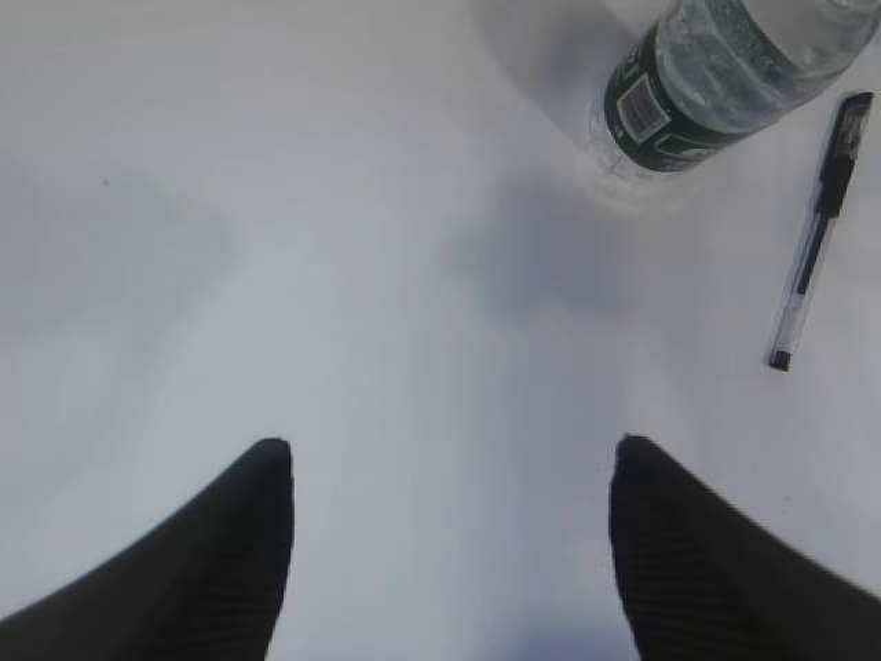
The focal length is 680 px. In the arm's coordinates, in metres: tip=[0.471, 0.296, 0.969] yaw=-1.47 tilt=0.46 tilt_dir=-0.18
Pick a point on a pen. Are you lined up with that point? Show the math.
Pen: at (851, 120)
Going straight down, the gripper lands at: (389, 406)
Gap right in the image: about 0.231 m
Gap up in the image: about 0.145 m
Image right, in the arm's axes = (cos(yaw), sin(yaw)) = (cos(-1.47), sin(-1.47)) = (0.101, -0.995)
Image up, in the arm's axes = (-sin(yaw), cos(yaw)) = (0.995, 0.101)
Move = gap right * image right + gap up * image up = 0.231 * (0.101, -0.995) + 0.145 * (0.995, 0.101) = (0.168, -0.215) m
Target = tip + move = (0.471, 0.296) + (0.168, -0.215) = (0.639, 0.081) m
Length of the move = sqrt(0.168^2 + (-0.215)^2) = 0.273 m
Lined up (within 0.02 m)? 0.273 >= 0.02, so no
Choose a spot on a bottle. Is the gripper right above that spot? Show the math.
Bottle: at (720, 68)
Going straight down, the gripper lands at: (389, 406)
Gap right in the image: about 0.102 m
Gap up in the image: about 0.119 m
Image right, in the arm's axes = (cos(yaw), sin(yaw)) = (cos(-1.47), sin(-1.47)) = (0.101, -0.995)
Image up, in the arm's axes = (-sin(yaw), cos(yaw)) = (0.995, 0.101)
Move = gap right * image right + gap up * image up = 0.102 * (0.101, -0.995) + 0.119 * (0.995, 0.101) = (0.129, -0.089) m
Target = tip + move = (0.471, 0.296) + (0.129, -0.089) = (0.600, 0.207) m
Length of the move = sqrt(0.129^2 + (-0.089)^2) = 0.157 m
Lined up (within 0.02 m)? 0.157 >= 0.02, so no
